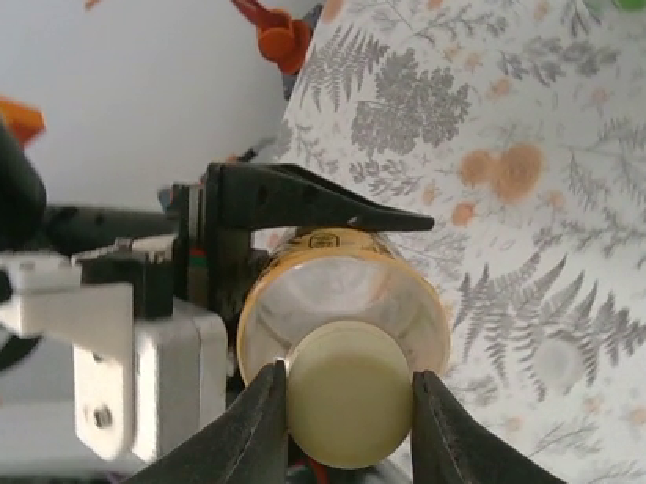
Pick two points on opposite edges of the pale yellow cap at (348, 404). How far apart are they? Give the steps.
True size ≈ 3.4 cm
Edges: (348, 319), (348, 469)
Apparent size = 469 − 319 = 150 px
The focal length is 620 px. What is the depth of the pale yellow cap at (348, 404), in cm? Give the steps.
Depth = focal length × true size ÷ apparent size = 620 × 3.4 ÷ 150 = 14.1 cm
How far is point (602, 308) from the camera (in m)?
0.400
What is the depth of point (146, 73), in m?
0.702
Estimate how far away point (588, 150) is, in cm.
42.7
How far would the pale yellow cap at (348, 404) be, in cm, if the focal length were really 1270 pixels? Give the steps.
Depth = focal length × true size ÷ apparent size = 1270 × 3.4 ÷ 150 = 28.8 cm
